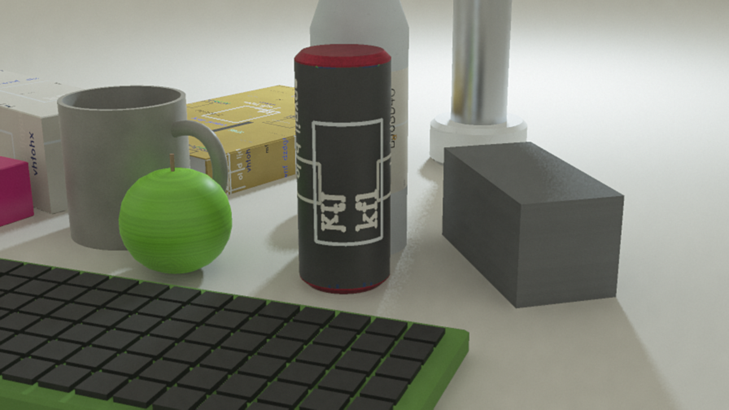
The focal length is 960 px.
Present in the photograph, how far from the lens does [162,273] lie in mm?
573

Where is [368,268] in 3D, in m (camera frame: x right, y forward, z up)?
(0.002, 0.538, -0.036)

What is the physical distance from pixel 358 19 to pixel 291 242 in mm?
155

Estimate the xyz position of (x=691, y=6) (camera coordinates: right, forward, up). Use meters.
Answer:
(0.640, 1.891, 0.388)

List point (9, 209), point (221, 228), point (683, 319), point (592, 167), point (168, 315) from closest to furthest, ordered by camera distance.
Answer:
point (168, 315) < point (683, 319) < point (221, 228) < point (9, 209) < point (592, 167)

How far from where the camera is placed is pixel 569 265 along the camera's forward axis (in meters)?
0.524

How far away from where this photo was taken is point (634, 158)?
81.9cm

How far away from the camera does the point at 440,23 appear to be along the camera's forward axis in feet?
5.471

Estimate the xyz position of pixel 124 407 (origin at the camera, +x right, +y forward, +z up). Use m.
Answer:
(-0.099, 0.396, -0.083)

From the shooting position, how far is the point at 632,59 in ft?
4.259

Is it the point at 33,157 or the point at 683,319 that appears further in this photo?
the point at 33,157

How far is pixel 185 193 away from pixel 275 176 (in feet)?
0.703

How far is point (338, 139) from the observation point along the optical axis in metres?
0.511

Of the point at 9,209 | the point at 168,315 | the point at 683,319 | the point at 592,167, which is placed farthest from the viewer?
the point at 592,167

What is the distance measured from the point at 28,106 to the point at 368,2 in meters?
0.281

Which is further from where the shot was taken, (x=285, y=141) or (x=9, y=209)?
(x=285, y=141)

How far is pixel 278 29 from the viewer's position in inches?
62.78

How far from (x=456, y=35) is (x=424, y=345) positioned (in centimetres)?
39.1

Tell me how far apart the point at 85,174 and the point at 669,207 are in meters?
0.402

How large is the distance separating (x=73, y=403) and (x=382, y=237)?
0.663 ft

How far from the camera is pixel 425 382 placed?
41.6 centimetres

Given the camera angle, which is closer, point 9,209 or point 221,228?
point 221,228

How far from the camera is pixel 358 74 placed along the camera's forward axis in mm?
502
